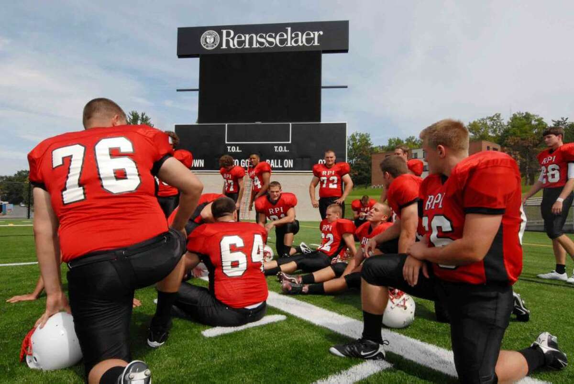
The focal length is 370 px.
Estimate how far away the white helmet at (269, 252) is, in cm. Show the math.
Edge pixels: (267, 244), (268, 261)
Actual size: about 26.1 cm
Size in pixels = sqrt((268 - 267)^2 + (261 - 244)^2) = 17 px
Distance = focal length * actual size / size in pixels = 370 * 26.1 / 17 = 568.1 cm
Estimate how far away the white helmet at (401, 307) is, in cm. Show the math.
Edge pixels: (397, 289), (397, 328)
Actual size: about 31.4 cm
Size in pixels = 328 - 289 = 39 px
Distance = focal length * actual size / size in pixels = 370 * 31.4 / 39 = 297.9 cm
